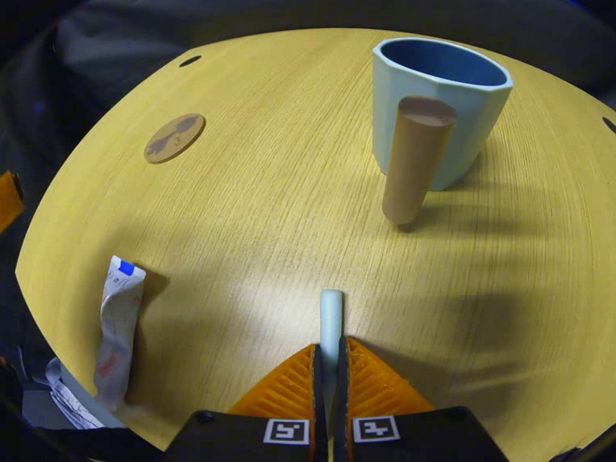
- Where along the depth axis is the point at (316, 355), counting from the camera?
- Estimated at 12.1 cm.
- How far away does the point at (525, 330) sit from the point where this was shot?
- 11.4 cm from the camera.
- Tell me which of the point at (186, 310) and the point at (301, 120) sits nearer to the lens.
- The point at (186, 310), it seems.
- Along the viewing direction, how far away is the point at (409, 101)?
- That's 8.0 cm.
- the depth at the point at (258, 126)?
- About 23.3 cm.
- Could you estimate how far the point at (501, 227) is from the camera?
- Its depth is about 14.7 cm.
- Next, the distance between the point at (301, 120) and the point at (186, 310).
- Somewhere around 20.8 cm.
- Give an estimate of the distance between the point at (258, 126) and the point at (501, 227).
- It's about 23.4 cm.
